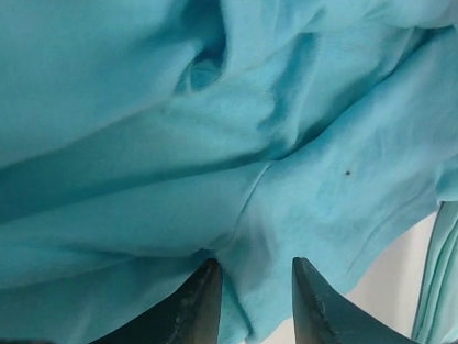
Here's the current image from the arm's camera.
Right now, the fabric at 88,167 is 0.067 metres from the gripper tips.
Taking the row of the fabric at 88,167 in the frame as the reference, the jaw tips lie below it.
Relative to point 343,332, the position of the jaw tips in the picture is higher.
